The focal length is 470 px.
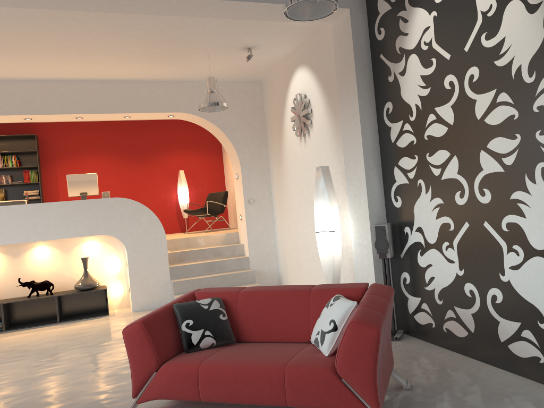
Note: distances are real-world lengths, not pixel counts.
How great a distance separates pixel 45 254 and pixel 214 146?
4627 millimetres

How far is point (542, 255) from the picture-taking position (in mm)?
3136

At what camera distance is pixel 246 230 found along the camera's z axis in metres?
7.76

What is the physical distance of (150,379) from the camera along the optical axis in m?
3.23

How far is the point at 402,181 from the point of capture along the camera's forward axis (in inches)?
177

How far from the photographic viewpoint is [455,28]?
12.1 ft

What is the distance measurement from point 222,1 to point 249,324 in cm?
289

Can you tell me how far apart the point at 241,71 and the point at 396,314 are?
4383 millimetres

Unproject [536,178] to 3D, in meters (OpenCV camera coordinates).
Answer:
(1.76, -0.17, 3.13)

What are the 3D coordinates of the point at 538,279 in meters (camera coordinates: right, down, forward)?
(1.80, 0.51, 3.18)

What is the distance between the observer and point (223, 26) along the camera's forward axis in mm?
5438

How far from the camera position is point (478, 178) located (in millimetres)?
3605

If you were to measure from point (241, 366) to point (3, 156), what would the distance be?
803cm

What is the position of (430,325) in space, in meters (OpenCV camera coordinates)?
(1.44, 1.11, 4.30)

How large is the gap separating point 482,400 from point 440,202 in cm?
161

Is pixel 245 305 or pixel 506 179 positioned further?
pixel 245 305

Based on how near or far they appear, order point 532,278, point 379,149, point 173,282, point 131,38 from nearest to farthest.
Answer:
point 532,278 < point 379,149 < point 131,38 < point 173,282

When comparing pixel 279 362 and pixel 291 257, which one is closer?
pixel 279 362

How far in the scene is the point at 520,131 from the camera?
10.6 ft

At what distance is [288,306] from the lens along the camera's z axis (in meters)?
3.56

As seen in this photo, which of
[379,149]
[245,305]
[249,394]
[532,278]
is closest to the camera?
[249,394]

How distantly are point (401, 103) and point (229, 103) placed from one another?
3.88 m
